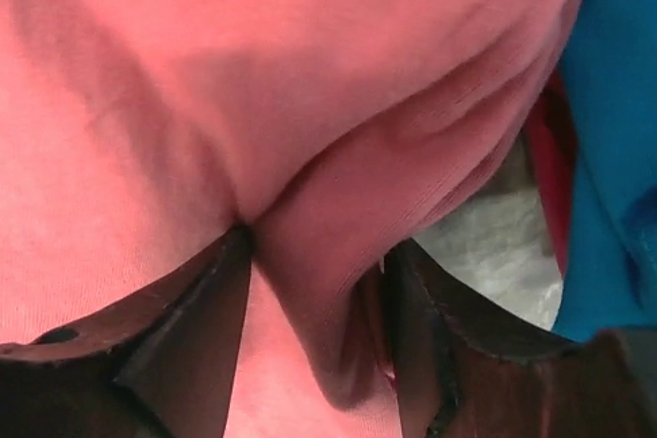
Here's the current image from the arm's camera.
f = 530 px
forward gap from the jaw tips along the gripper's pointing direction to the cloth located at (x=158, y=47) ... 8 mm
the cloth located at (x=158, y=47) left or right of hand ... Left
